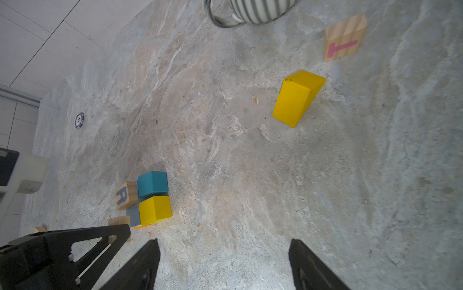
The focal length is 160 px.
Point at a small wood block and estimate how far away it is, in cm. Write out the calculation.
Position in the image: (344, 34)
Endpoints: (338, 22), (350, 54)
Size in pixels = √((350 - 338)² + (54 - 22)²) = 34 px
Real size ≈ 3.3 cm
Distance = focal length · real size / size in pixels = 160 · 3.3 / 34 = 15.5 cm
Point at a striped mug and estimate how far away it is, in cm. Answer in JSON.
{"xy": [251, 11], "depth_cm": 18.8}
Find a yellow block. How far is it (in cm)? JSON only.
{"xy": [301, 86], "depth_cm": 15.7}
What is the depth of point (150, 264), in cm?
8.1
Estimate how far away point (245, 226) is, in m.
0.190
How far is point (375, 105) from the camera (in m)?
0.152
